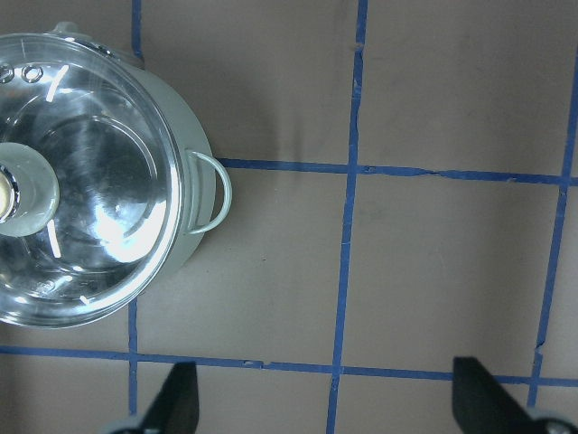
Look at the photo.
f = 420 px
**Question:** To center the lid at (x=95, y=130) on the gripper's axis, what sideways and vertical motion is required in metres?
**Answer:** left 0.212m, up 0.121m

**Question:** Would the hand remain short of the lid at (x=95, y=130) following a 0.1m forward move along its axis? True or false?
**Answer:** true

